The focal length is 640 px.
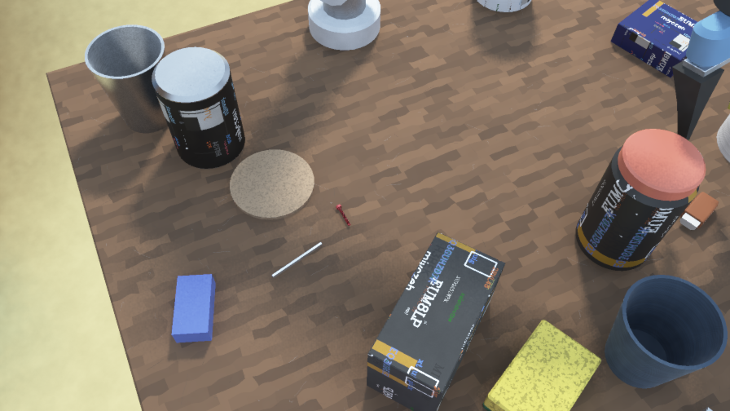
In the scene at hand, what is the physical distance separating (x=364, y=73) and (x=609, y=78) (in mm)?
293

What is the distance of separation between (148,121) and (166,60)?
0.098 m

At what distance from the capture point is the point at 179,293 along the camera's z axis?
1.890ft

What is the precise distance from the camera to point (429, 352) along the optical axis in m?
0.487

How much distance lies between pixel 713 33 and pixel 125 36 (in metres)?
0.554

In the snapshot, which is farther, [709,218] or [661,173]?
[709,218]

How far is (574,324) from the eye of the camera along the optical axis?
0.584 metres

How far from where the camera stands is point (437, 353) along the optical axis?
48.7 centimetres

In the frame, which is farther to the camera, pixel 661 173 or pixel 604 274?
pixel 604 274

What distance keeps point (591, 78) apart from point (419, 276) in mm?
389

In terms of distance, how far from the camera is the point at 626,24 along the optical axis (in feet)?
2.536

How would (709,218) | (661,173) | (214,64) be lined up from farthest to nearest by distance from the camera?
(709,218) > (214,64) > (661,173)

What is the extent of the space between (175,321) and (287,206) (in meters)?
0.160

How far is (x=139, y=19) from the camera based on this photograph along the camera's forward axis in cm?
179.2

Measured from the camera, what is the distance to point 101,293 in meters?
1.316

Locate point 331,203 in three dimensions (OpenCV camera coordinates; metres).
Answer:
(-0.035, -0.002, 0.656)

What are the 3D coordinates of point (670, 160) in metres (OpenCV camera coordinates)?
(0.252, -0.037, 0.522)

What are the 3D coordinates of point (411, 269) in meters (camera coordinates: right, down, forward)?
(0.044, 0.062, 0.614)

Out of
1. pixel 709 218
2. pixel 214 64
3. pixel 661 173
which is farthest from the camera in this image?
pixel 709 218

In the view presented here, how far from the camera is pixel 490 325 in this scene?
0.582 m

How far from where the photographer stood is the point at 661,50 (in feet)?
2.464

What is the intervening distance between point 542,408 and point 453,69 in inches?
16.39

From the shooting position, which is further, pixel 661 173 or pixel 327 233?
pixel 327 233
